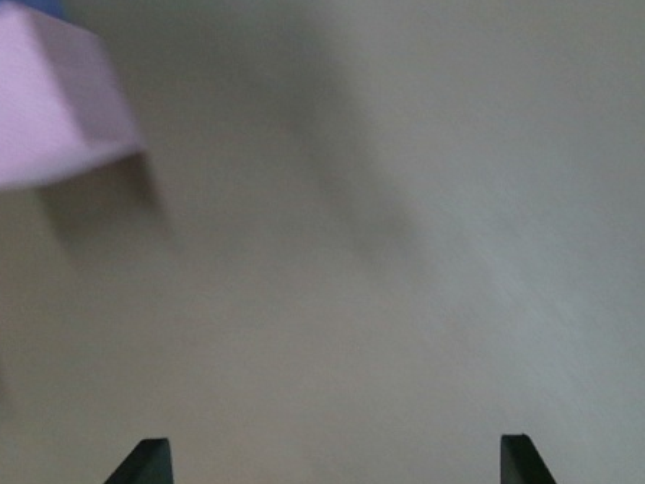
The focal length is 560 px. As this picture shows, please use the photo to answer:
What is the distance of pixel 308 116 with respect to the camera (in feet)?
0.94

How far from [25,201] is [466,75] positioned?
0.793ft

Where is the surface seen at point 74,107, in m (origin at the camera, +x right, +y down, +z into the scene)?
(-0.100, -0.055, 0.235)

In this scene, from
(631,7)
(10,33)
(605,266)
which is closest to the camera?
(10,33)

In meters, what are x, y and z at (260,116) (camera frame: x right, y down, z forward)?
(-0.031, -0.064, 0.290)

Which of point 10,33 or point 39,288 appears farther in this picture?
point 39,288

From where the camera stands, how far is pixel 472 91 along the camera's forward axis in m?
0.28

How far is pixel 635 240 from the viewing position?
282mm

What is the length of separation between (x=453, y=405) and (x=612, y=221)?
133 mm

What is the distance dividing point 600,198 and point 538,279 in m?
0.05

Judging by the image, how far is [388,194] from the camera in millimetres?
291

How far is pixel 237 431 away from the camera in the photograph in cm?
32.5

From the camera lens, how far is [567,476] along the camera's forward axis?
0.31 m

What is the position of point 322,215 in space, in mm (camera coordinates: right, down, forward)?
(1, -14, 297)

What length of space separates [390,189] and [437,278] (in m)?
0.05

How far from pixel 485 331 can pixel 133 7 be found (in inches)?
9.78

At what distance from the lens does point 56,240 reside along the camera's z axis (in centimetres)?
31.4

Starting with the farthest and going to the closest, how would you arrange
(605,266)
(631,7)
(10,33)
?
(605,266)
(631,7)
(10,33)

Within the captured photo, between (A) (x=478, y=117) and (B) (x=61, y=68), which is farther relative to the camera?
(A) (x=478, y=117)

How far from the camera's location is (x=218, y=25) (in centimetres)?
28.4

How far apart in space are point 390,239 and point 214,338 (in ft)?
0.37

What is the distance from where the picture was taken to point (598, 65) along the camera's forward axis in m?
0.27

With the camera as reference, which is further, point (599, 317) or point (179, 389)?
point (179, 389)
